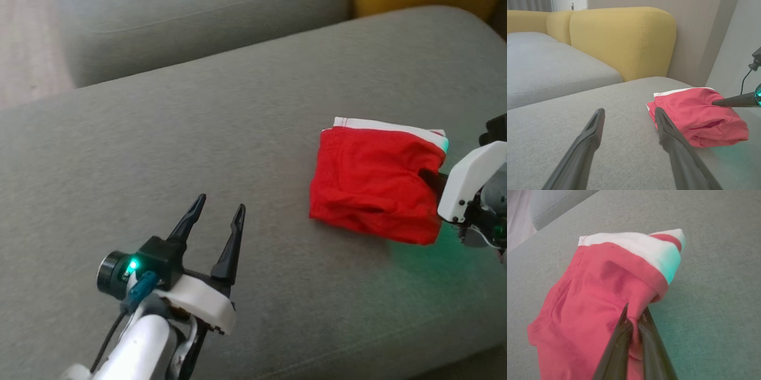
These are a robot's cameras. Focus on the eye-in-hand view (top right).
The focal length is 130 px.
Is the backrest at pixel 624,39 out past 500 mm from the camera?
yes
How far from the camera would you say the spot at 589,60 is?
about 830 mm
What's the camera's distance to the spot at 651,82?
about 567 mm
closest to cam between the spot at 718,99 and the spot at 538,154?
the spot at 538,154
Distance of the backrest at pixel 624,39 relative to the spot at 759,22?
about 780 mm
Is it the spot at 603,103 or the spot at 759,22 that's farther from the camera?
the spot at 759,22
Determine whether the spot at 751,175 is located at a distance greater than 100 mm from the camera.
yes
